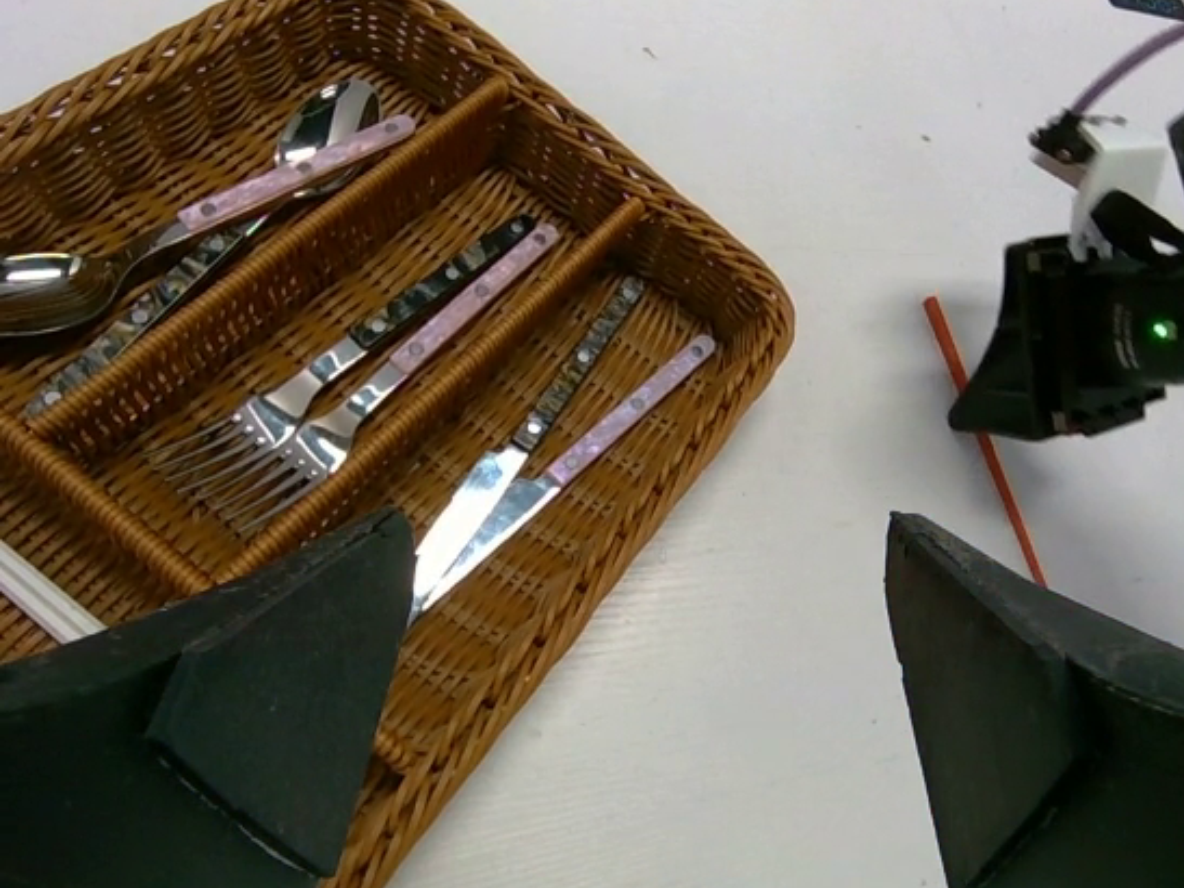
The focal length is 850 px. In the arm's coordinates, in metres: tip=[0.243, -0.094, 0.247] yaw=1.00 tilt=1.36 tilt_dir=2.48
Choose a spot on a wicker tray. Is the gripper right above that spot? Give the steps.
Wicker tray: pixel (169, 122)
Going straight down, the gripper lands at: (482, 693)
Error right in the picture ≈ -0.160 m
Error up in the picture ≈ 0.240 m
Picture right, in the arm's axes = (cos(yaw), sin(yaw)) = (cos(1.00), sin(1.00)) = (0.540, 0.841)
Picture up, in the arm's axes = (-sin(yaw), cos(yaw)) = (-0.841, 0.540)
Move = error right × picture right + error up × picture up = -0.160 × (0.540, 0.841) + 0.240 × (-0.841, 0.540) = (-0.288, -0.005) m
New position = tip + move = (0.243, -0.094) + (-0.288, -0.005) = (-0.045, -0.099) m
Length of the move = √((-0.288)² + (-0.005)²) = 0.288 m
Lined up (within 0.02 m)? 0.288 ≥ 0.02, so no
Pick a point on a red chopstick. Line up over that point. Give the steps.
Red chopstick: pixel (931, 306)
Going straight down, the gripper lands at: (482, 693)
Error right in the picture ≈ 0.259 m
Error up in the picture ≈ 0.257 m
Picture right, in the arm's axes = (cos(yaw), sin(yaw)) = (cos(1.00), sin(1.00)) = (0.540, 0.841)
Picture up, in the arm's axes = (-sin(yaw), cos(yaw)) = (-0.841, 0.540)
Move = error right × picture right + error up × picture up = 0.259 × (0.540, 0.841) + 0.257 × (-0.841, 0.540) = (-0.076, 0.357) m
New position = tip + move = (0.243, -0.094) + (-0.076, 0.357) = (0.167, 0.263) m
Length of the move = √((-0.076)² + 0.357²) = 0.365 m
Lined up before moving (within 0.02 m)? 0.365 ≥ 0.02, so no
